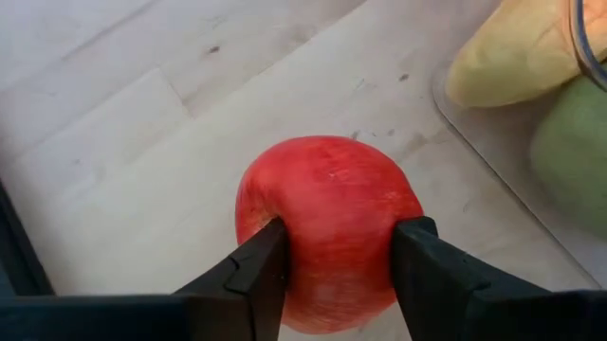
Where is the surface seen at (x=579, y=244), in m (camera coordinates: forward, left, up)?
(0.148, -0.134, -0.035)

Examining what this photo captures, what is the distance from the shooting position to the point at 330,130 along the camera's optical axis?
0.17 meters

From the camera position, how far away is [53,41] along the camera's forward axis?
0.650 ft

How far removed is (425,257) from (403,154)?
98 millimetres

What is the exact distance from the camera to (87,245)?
17.2cm

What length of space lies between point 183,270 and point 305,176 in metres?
0.10

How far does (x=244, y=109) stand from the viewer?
0.583 ft

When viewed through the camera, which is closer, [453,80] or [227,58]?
[453,80]

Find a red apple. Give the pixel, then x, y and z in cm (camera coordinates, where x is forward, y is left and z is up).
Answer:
[326,213], at (9.7, -0.7, -1.3)

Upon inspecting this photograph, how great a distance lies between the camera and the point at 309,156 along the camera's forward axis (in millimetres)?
109

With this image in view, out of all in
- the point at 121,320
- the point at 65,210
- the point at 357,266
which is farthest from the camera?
the point at 65,210

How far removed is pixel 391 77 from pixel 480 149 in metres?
0.06

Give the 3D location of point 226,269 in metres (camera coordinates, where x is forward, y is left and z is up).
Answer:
(0.068, 0.018, -0.021)

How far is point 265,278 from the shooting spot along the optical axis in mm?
69

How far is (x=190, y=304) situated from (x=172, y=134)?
0.530 ft

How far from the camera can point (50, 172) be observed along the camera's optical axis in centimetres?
18.2

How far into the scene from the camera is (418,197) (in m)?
0.16

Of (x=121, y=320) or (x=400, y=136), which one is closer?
(x=121, y=320)
